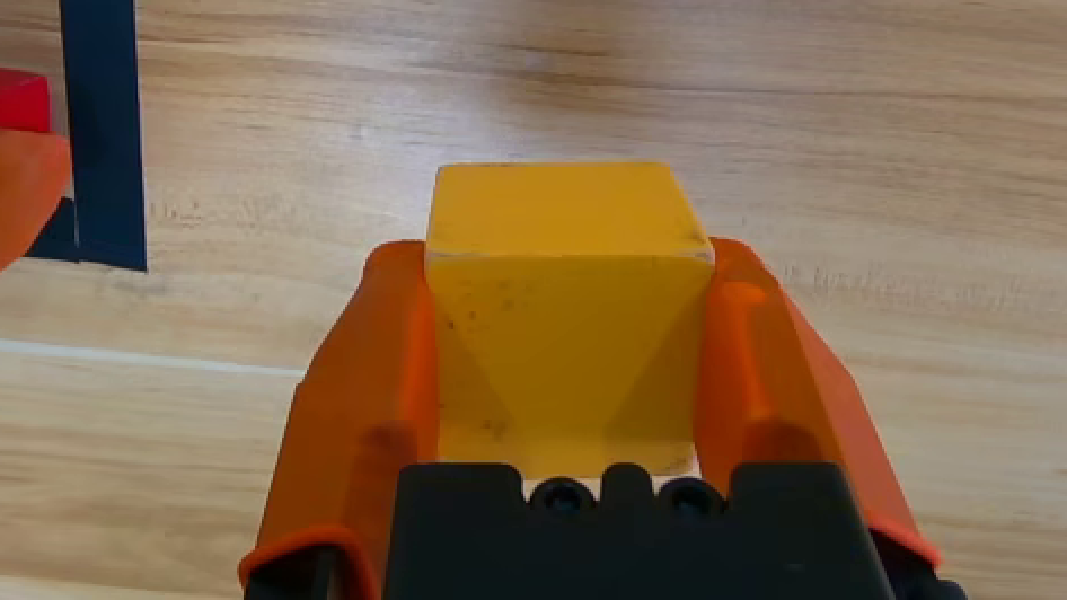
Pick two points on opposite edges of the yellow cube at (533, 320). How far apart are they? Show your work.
True size ≈ 3.9 cm
Edge pixels: (439, 322), (700, 318)
Size in pixels = sqrt((700 - 439)^2 + (322 - 318)^2) = 261 px
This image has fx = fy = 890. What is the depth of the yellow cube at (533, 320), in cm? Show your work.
Depth = focal length * true size / size in pixels = 890 * 3.9 / 261 = 13.3 cm
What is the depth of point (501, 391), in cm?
13.6
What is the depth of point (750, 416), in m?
0.104
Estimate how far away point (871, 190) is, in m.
0.240
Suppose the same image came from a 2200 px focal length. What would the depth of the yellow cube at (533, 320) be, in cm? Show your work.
Depth = focal length * true size / size in pixels = 2200 * 3.9 / 261 = 32.9 cm
